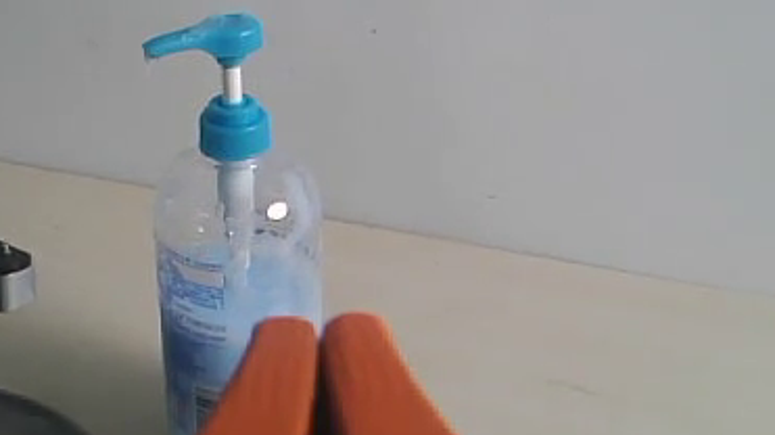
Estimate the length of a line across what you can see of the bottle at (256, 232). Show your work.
True size ≈ 8.5 cm
Edge pixels: (155, 238), (320, 229)
Apparent size = √((320 − 155)² + (238 − 229)²) = 165 px
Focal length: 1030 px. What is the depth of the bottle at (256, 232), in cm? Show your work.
Distance from the camera = focal length × true size ÷ apparent size = 1030 × 8.5 ÷ 165 = 53.1 cm
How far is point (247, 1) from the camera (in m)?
0.771
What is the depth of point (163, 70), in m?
0.825
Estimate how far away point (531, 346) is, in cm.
68.2
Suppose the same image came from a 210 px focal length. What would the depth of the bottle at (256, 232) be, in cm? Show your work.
Distance from the camera = focal length × true size ÷ apparent size = 210 × 8.5 ÷ 165 = 10.8 cm
